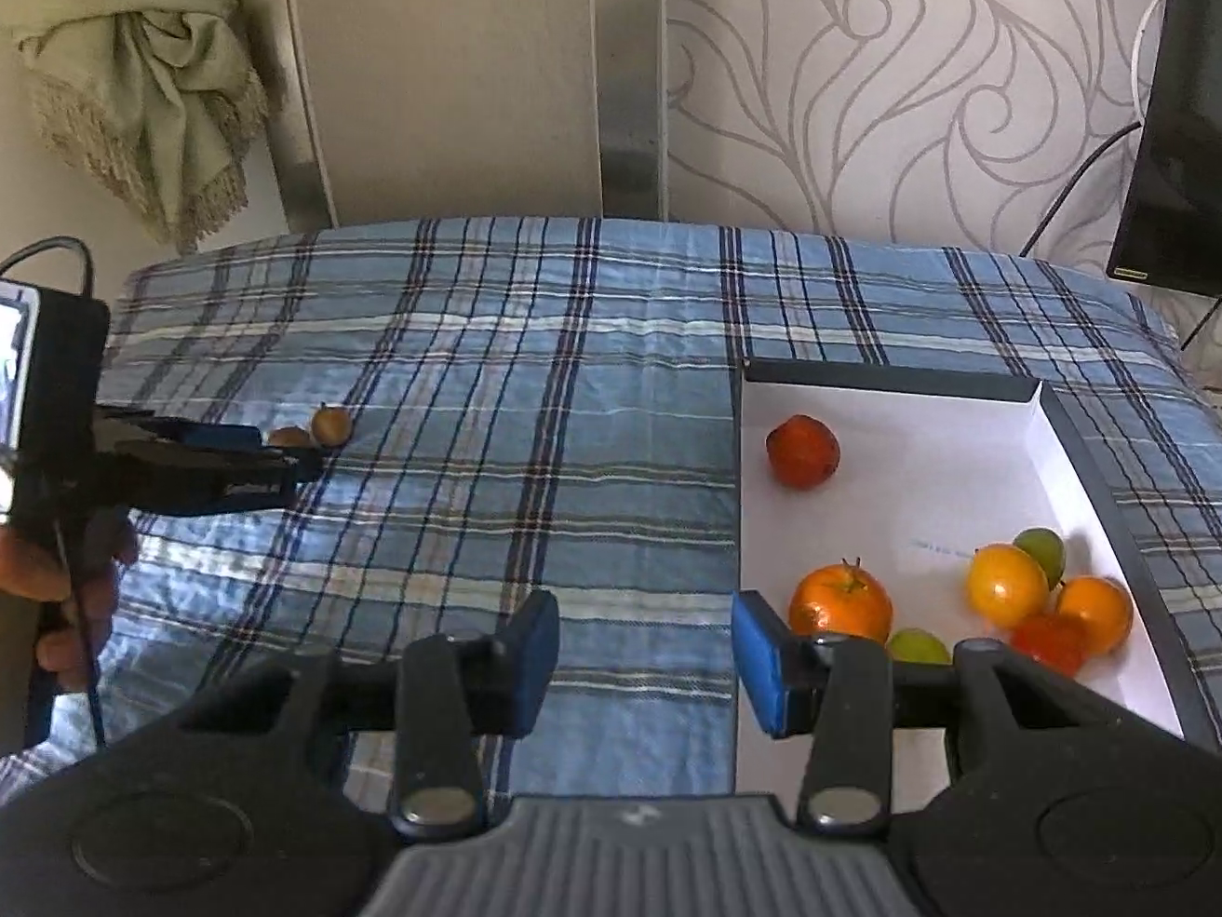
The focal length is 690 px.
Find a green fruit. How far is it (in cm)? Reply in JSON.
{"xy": [1043, 544], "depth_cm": 25.9}
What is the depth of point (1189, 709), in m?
0.185
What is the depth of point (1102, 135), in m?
0.543
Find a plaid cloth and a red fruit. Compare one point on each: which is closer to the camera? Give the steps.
Plaid cloth: at (531, 376), depth ~ 41.0 cm
Red fruit: at (800, 448), depth ~ 31.4 cm
Compare the depths: 31.4 < 41.0
Closer to the camera: red fruit
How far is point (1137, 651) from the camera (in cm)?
21.5
